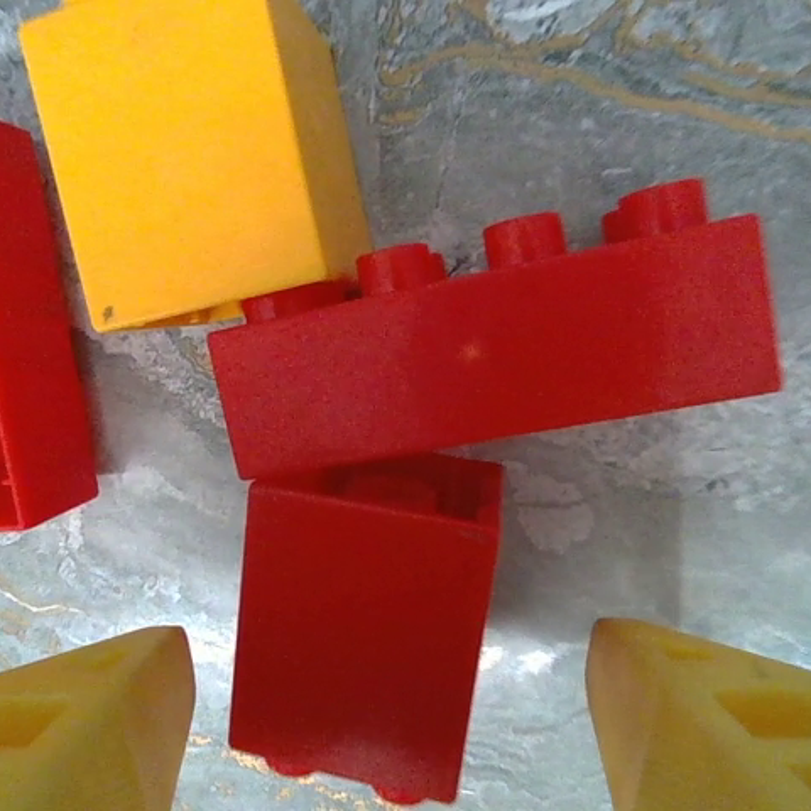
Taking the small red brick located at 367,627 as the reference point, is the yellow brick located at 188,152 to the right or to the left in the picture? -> left
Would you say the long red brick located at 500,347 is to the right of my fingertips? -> yes
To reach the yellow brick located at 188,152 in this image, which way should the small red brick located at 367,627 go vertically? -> up
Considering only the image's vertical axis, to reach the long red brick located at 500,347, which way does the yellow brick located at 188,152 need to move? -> down
